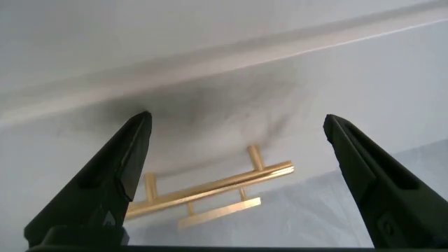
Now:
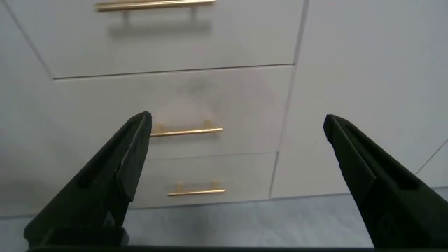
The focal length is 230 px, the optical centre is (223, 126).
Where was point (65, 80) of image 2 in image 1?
out of view
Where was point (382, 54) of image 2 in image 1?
out of view
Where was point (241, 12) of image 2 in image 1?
out of view
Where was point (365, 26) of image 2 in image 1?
out of view
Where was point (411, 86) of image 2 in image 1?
out of view
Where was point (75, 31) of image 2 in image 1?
out of view
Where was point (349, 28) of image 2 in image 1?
out of view
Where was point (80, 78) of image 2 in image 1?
out of view
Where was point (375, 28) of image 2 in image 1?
out of view
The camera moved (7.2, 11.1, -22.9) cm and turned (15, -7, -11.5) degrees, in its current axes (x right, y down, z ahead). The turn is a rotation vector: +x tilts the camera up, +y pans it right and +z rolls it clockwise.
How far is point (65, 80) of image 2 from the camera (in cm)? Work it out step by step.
In image 1: out of view, so can't triangulate
Depth ≈ 37.5 cm
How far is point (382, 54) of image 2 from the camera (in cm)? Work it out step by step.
In image 1: out of view, so can't triangulate
Depth ≈ 38.7 cm
